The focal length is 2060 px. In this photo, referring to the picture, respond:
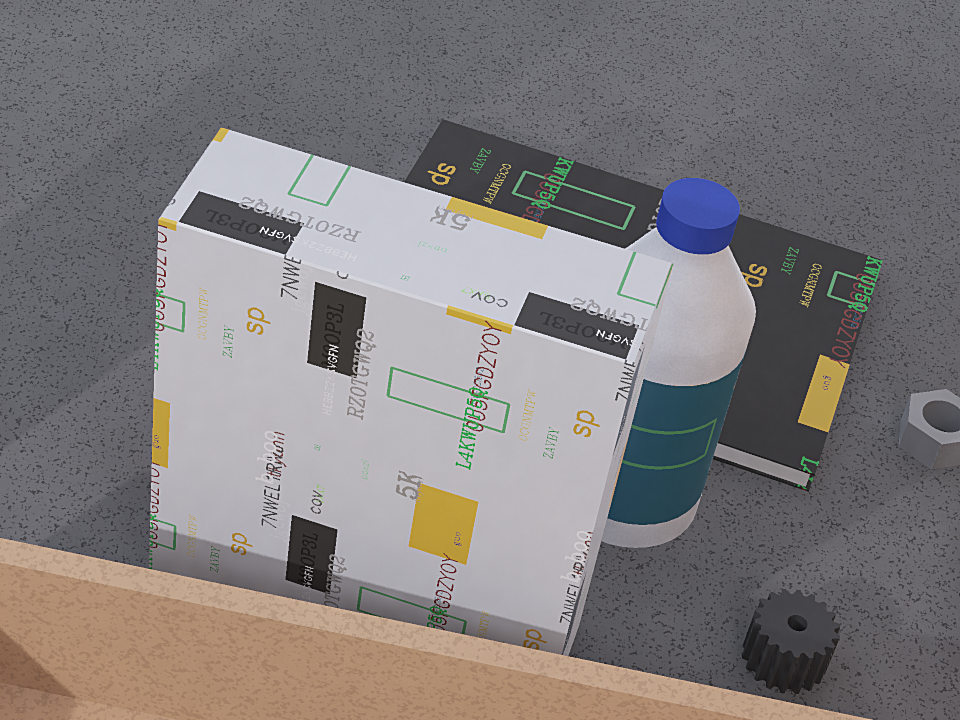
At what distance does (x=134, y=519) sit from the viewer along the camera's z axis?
2.803 feet

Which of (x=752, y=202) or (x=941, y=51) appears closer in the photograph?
(x=752, y=202)

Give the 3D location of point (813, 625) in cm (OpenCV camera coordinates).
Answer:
(13.4, 10.7, 83.0)

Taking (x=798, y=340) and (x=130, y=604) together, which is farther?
(x=798, y=340)

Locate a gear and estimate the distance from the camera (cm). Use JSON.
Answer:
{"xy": [790, 641], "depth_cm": 82.2}

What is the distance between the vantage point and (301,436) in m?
0.737

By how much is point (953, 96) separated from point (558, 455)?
0.534 m

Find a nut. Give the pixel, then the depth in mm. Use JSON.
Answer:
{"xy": [927, 437], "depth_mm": 928}

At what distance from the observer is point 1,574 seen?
73.9 centimetres

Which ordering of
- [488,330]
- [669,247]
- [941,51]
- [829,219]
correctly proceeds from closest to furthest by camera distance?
[488,330] → [669,247] → [829,219] → [941,51]

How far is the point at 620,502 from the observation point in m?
0.860

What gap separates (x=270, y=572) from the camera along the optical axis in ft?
2.601

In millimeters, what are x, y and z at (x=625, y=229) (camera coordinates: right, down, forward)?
(71, -64, 1011)

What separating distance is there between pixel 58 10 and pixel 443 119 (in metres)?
0.219

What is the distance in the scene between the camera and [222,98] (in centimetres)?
106.2

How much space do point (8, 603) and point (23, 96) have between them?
37.1 centimetres

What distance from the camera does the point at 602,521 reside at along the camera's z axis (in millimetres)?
769

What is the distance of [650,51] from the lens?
1141 mm

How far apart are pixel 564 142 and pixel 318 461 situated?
1.235 feet
